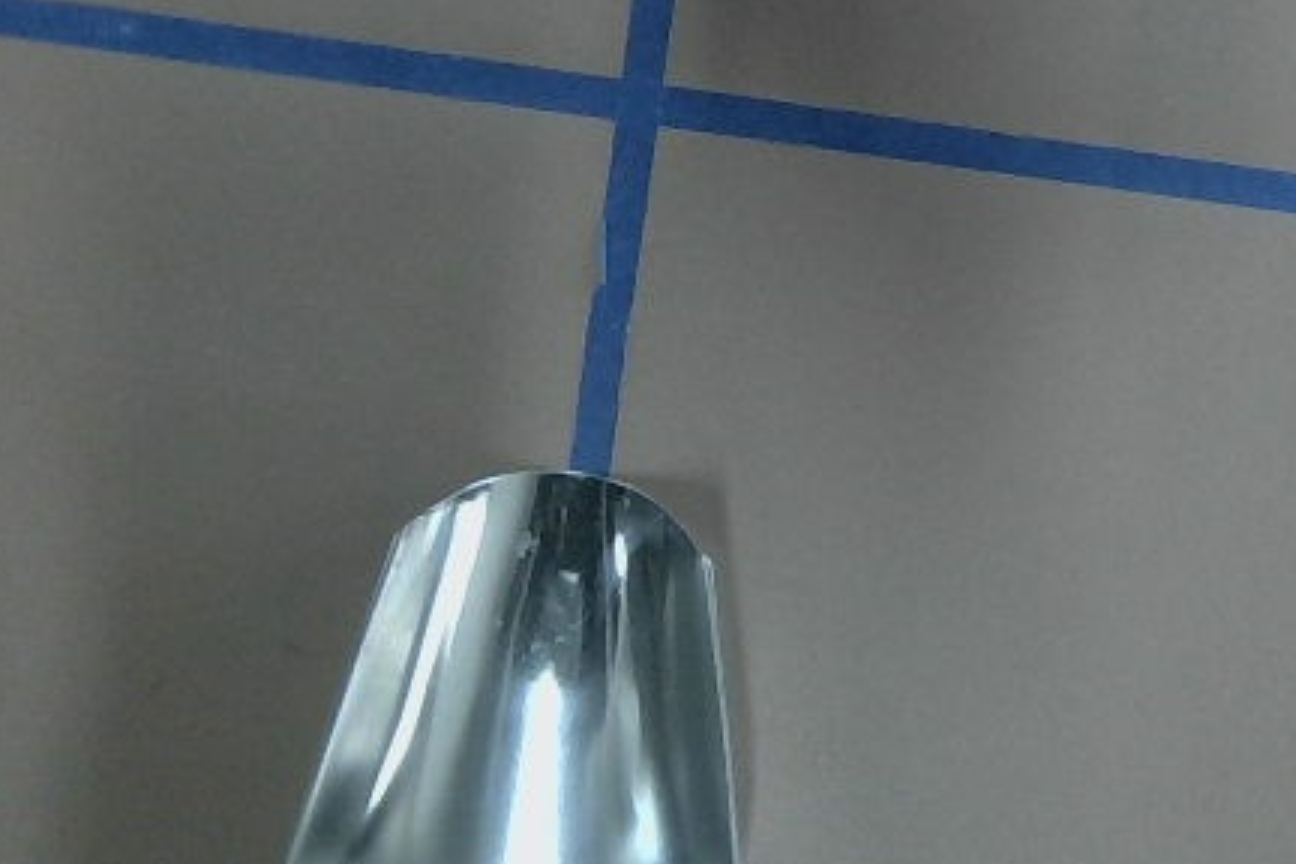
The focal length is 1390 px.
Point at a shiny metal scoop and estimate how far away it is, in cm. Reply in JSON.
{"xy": [517, 793], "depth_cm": 30.0}
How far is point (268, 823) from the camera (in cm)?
32.4
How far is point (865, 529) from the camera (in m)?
0.33
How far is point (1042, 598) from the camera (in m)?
0.34
